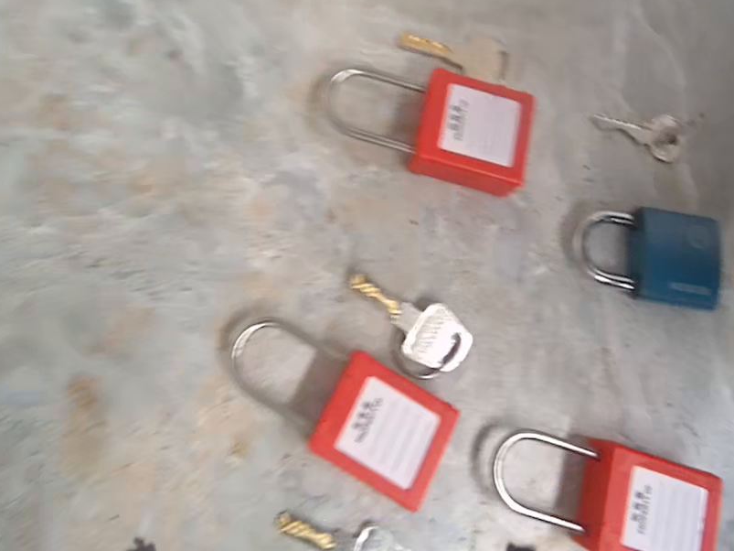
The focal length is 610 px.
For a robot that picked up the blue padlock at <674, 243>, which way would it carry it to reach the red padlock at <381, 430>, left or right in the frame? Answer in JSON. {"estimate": "left"}
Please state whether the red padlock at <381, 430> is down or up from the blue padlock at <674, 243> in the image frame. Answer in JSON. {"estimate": "down"}
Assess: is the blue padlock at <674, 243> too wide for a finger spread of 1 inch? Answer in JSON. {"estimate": true}
